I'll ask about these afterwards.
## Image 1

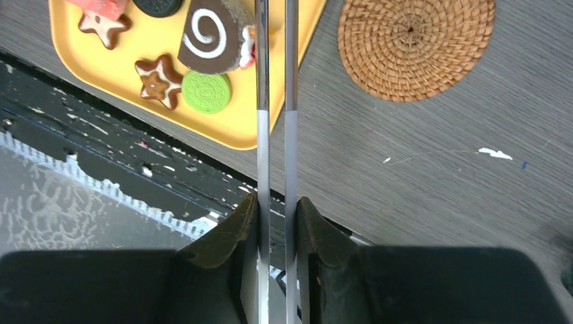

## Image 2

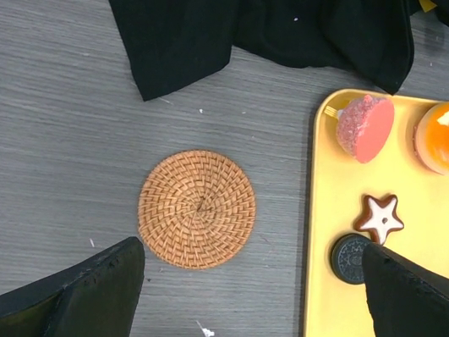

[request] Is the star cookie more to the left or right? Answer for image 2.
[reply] Right
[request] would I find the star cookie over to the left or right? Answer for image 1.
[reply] Left
